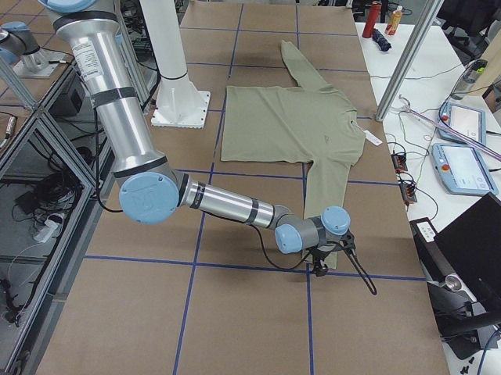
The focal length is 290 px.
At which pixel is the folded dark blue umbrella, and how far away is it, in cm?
(377, 36), 204.4 cm
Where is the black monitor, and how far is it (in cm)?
(464, 256), 90.3 cm
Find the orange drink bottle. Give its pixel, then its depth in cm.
(394, 20), 204.1 cm
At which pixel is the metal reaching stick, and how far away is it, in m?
(419, 117), 1.605 m
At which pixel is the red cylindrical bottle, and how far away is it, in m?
(373, 17), 1.964 m
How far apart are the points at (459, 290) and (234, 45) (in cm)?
172.1
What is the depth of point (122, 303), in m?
0.945
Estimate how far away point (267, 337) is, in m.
0.889
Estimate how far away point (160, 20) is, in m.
1.064
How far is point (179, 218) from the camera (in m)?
1.121
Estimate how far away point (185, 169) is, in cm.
126.3
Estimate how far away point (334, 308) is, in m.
0.935
